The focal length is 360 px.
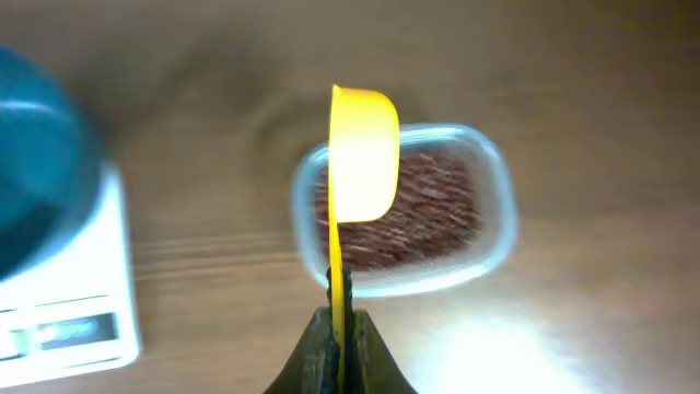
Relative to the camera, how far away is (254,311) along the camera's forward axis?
0.320 m

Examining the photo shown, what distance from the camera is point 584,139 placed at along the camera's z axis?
1.171 ft

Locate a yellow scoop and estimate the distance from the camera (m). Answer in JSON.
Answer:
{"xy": [363, 153], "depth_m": 0.147}

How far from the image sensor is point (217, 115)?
339mm

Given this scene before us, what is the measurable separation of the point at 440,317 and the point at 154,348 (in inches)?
10.17

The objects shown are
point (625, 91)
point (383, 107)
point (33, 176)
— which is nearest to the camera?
point (383, 107)

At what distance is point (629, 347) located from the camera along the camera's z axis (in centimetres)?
33.5

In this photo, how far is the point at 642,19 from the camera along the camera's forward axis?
1.237 ft

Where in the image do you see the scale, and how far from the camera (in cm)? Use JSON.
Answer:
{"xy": [66, 296], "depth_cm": 29.2}

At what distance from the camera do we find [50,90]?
0.268 metres

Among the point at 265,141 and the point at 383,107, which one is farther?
the point at 265,141

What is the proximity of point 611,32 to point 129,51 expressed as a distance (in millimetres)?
494

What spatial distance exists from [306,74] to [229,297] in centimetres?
22.2

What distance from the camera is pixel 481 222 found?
0.981 ft

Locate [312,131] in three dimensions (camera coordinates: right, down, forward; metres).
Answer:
(-0.033, -0.062, 0.342)

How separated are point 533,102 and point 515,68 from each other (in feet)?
0.129

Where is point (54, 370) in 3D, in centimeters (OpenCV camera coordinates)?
(-24.3, 14.4, 29.2)

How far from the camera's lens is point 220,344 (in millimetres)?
315

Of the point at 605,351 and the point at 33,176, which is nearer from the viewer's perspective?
the point at 33,176
